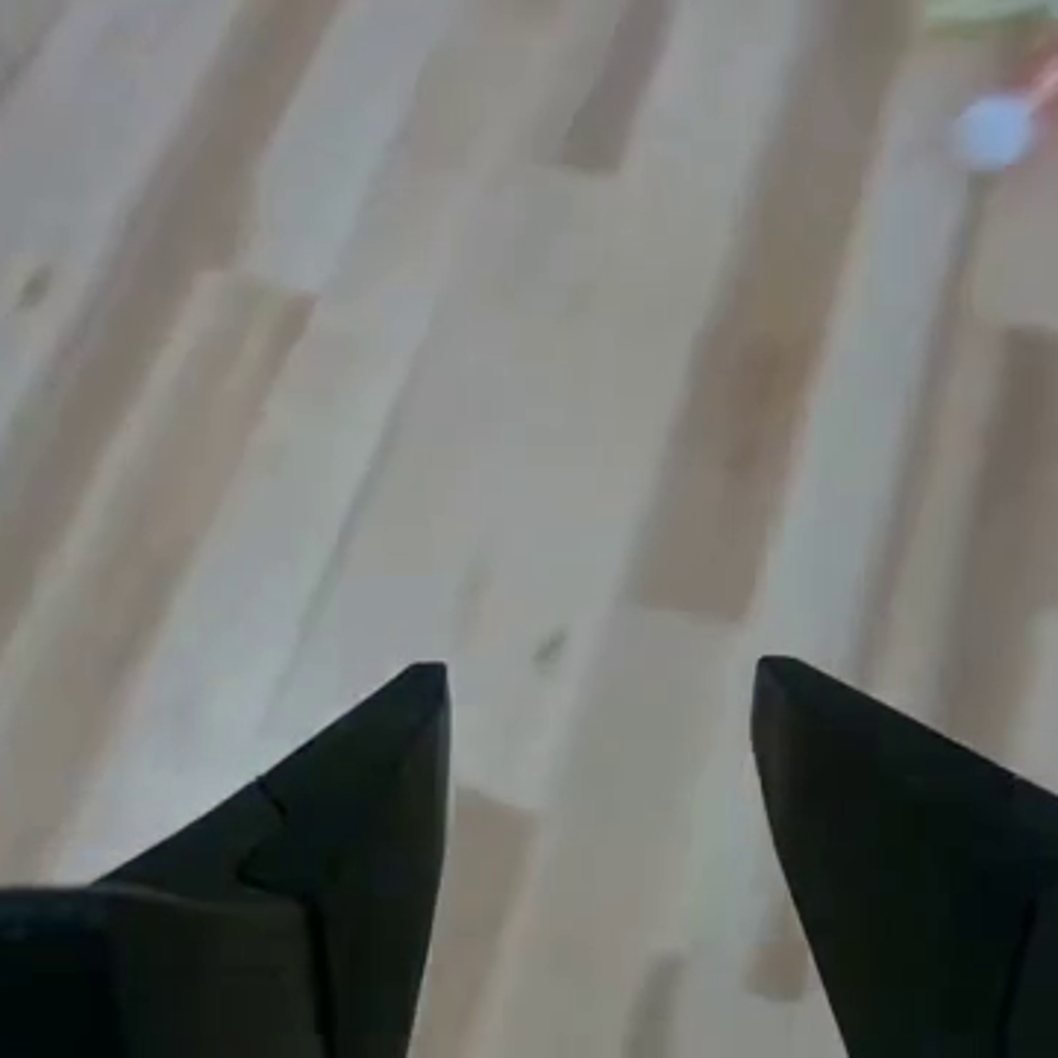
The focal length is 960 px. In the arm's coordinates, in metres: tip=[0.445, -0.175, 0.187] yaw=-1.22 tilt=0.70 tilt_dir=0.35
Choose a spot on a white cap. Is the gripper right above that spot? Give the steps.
White cap: at (994, 130)
Spot straight below the gripper: (548, 818)
Offset right in the picture: about 0.174 m
Offset up in the picture: about 0.252 m
Picture right, in the arm's axes = (cos(yaw), sin(yaw)) = (cos(-1.22), sin(-1.22)) = (0.344, -0.939)
Picture up, in the arm's axes = (-sin(yaw), cos(yaw)) = (0.939, 0.344)
Move = offset right * picture right + offset up * picture up = 0.174 * (0.344, -0.939) + 0.252 * (0.939, 0.344) = (0.296, -0.077) m
Target = tip + move = (0.445, -0.175) + (0.296, -0.077) = (0.741, -0.252) m
Distance to move = sqrt(0.296^2 + (-0.077)^2) = 0.306 m
Lined up (within 0.02 m)? 0.306 >= 0.02, so no
